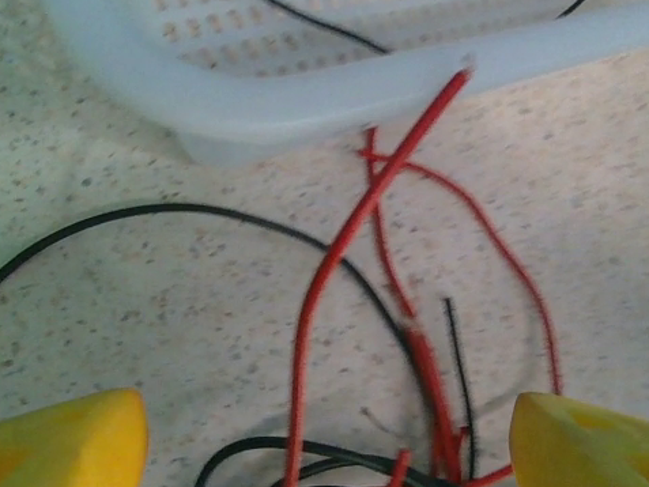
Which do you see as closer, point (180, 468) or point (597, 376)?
point (180, 468)

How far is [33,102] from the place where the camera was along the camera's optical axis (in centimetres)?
19.2

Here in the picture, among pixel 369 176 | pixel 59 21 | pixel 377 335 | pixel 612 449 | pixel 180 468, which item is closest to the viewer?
pixel 612 449

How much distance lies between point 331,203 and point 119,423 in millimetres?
143

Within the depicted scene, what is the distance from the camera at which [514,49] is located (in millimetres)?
124

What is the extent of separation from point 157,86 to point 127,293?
4.22 inches

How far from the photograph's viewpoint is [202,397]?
0.586 ft

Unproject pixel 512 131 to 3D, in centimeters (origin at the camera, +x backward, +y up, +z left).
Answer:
(-25.7, 5.5, -9.2)

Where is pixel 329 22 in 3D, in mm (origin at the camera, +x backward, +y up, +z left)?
(-237, 101, -2)

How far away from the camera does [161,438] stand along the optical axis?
0.17 m

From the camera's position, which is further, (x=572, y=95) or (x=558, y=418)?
(x=572, y=95)

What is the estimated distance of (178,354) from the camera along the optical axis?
18.1cm

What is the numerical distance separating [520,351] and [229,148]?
14.3 centimetres

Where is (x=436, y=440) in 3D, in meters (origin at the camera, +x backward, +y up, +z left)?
(-0.196, -0.072, -0.041)

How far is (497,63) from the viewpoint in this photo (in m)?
0.12

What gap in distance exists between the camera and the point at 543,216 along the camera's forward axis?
0.25m

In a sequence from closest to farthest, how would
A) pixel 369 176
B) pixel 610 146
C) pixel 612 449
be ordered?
pixel 612 449
pixel 369 176
pixel 610 146

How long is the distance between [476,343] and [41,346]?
0.523ft

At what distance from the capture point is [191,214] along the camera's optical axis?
197 millimetres

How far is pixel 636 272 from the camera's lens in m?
0.25

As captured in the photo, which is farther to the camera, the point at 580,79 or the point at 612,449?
the point at 580,79

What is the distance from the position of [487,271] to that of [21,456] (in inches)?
7.59
